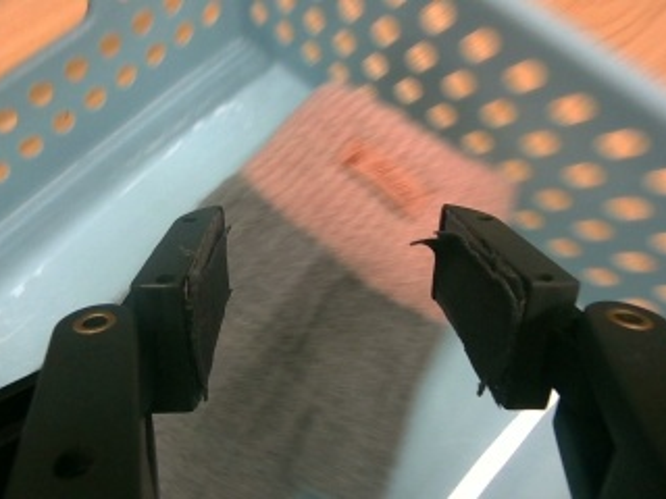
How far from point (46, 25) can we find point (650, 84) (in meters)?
0.24

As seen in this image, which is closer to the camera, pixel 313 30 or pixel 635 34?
pixel 313 30

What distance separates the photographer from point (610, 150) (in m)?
0.12

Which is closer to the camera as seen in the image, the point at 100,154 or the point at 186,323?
the point at 186,323

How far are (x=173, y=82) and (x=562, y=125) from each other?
0.15 m

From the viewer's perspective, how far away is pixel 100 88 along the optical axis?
0.549 feet

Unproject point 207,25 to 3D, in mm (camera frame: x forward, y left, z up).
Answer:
(187, 53, 95)

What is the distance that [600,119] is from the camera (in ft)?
0.39

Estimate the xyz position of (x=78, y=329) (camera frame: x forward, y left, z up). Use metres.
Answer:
(0.069, 0.040, -0.013)

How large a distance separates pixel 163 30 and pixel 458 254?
5.82 inches

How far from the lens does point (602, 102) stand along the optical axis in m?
0.12

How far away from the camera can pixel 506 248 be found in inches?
3.43

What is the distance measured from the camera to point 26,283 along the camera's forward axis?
0.546ft

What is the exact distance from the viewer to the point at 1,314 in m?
0.16

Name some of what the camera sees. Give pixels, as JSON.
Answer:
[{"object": "grey cloth", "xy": [298, 385]}, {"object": "pink cloth", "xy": [361, 177]}]

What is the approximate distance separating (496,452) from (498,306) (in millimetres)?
103

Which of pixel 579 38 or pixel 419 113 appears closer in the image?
pixel 579 38

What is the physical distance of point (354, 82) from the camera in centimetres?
17.8
